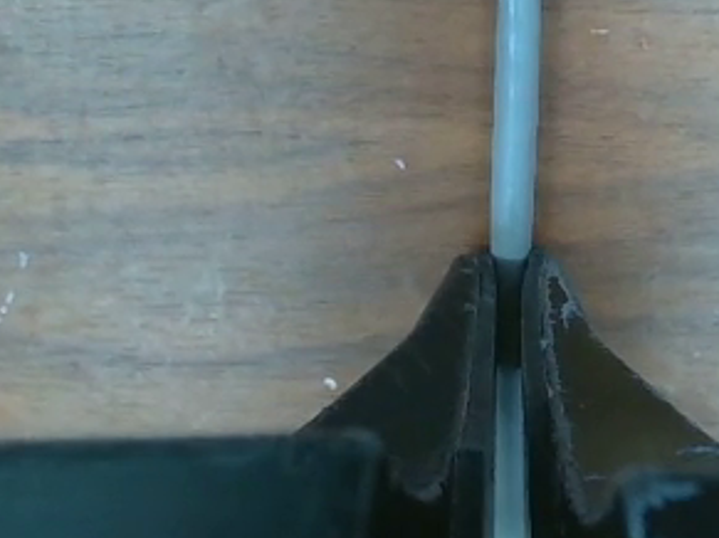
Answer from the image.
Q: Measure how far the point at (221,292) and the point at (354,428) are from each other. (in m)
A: About 0.079m.
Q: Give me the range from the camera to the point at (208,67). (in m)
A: About 0.151m.
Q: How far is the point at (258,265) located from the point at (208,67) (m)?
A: About 0.032m.
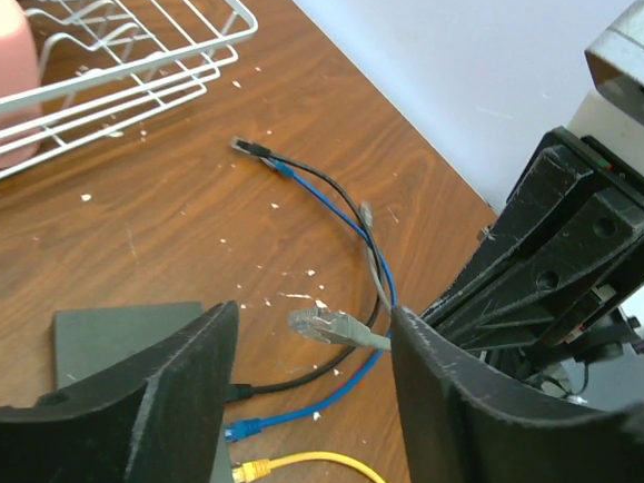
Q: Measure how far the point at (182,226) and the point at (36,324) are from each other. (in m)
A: About 0.140m.
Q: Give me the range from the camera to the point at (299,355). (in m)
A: About 0.400m.
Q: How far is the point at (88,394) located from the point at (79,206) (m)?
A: About 0.328m.
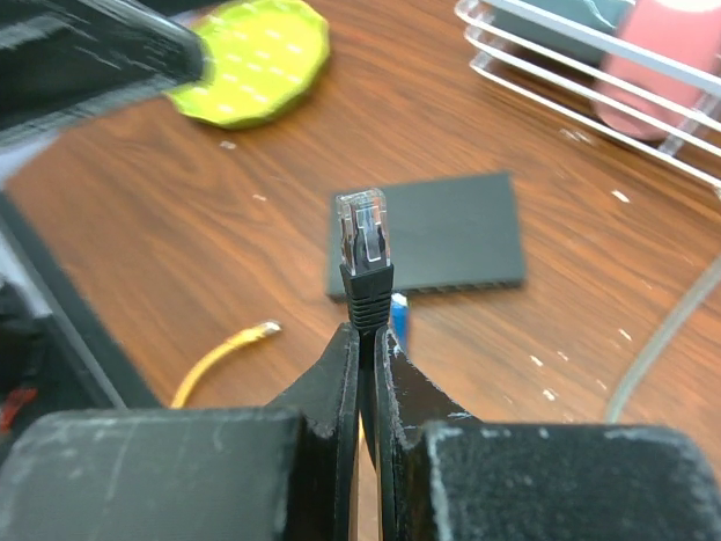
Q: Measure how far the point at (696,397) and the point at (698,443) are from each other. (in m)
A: About 0.030m.
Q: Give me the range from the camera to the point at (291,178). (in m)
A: About 0.465m.
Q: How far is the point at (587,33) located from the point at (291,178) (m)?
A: About 0.284m.
